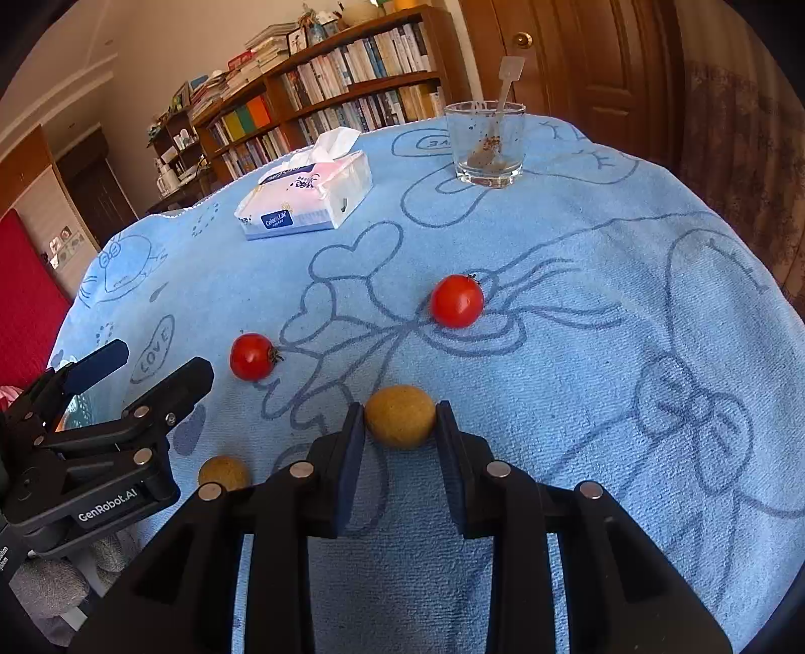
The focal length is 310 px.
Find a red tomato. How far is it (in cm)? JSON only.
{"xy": [457, 298], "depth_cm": 15.0}
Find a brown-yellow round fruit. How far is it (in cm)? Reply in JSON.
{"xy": [401, 414], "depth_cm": 11.0}
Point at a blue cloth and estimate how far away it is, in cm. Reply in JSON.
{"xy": [633, 352], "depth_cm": 12.1}
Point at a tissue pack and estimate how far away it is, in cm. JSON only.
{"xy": [314, 196], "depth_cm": 23.9}
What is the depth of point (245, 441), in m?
0.148
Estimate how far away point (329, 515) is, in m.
0.065
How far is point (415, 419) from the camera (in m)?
0.110
